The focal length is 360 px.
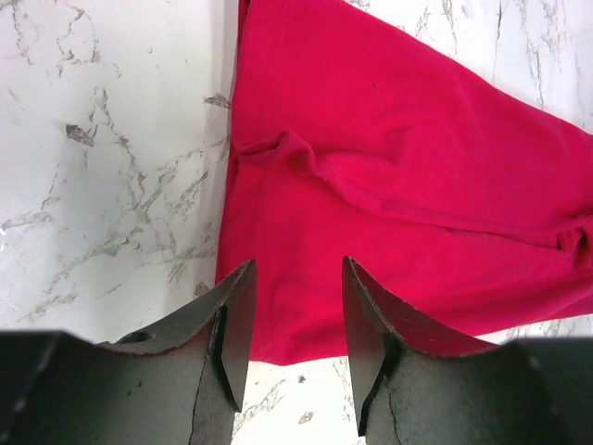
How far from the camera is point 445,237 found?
27.4 centimetres

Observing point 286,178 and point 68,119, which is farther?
point 286,178

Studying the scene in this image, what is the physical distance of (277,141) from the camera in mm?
176

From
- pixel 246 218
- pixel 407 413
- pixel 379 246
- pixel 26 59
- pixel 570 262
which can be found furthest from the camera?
pixel 570 262

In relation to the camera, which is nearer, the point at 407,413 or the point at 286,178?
the point at 407,413

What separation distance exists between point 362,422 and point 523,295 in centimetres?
31.5

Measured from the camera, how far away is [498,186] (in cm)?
31.5

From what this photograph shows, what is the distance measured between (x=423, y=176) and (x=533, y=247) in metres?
0.180

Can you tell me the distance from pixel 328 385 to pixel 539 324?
28.9 cm

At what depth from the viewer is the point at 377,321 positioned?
8.5cm

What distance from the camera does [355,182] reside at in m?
0.223

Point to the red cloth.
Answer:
(389, 167)

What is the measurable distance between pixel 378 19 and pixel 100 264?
0.209 meters

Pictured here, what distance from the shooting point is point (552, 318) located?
0.384 metres

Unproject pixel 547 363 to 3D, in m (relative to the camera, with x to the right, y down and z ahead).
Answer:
(0.022, 0.012, 0.032)

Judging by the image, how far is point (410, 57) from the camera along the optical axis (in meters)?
0.242

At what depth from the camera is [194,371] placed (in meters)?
0.064

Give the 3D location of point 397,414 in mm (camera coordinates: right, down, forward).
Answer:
(17, 35, 66)
